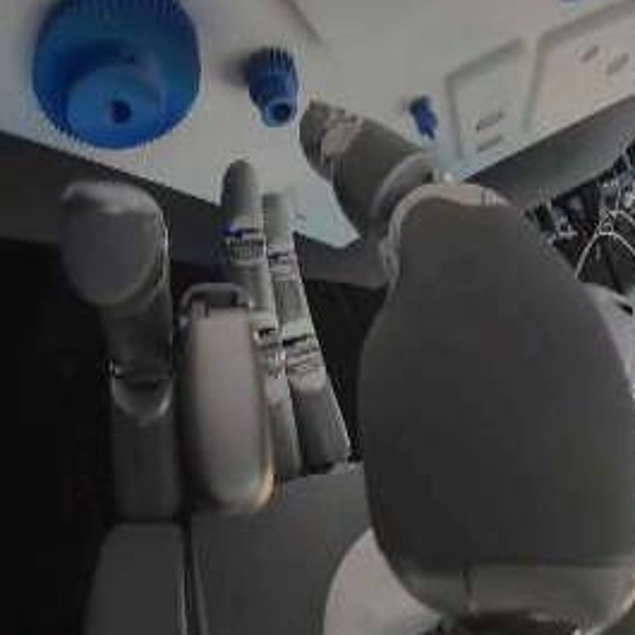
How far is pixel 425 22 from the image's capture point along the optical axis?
120 millimetres

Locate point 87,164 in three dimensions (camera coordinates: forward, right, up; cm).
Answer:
(13.6, -12.0, 5.9)

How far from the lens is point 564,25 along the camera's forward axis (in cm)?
12.4

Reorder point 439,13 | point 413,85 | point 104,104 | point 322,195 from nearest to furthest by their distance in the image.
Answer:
point 104,104, point 439,13, point 413,85, point 322,195

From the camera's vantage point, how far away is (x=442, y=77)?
15.9cm

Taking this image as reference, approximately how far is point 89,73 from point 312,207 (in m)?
0.201

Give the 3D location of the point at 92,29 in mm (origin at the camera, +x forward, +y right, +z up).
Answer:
(67, -69, 65)

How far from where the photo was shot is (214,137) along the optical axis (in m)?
0.154

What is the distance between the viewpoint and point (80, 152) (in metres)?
0.123

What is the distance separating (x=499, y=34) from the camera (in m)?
0.131

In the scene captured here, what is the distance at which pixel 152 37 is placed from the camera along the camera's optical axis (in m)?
0.077

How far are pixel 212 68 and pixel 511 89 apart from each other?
0.189 metres

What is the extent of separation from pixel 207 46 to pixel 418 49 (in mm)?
102

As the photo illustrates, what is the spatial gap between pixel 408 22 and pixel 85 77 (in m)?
0.132

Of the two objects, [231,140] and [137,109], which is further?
[231,140]

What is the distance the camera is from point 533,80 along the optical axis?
167mm

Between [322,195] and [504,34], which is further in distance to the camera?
[322,195]
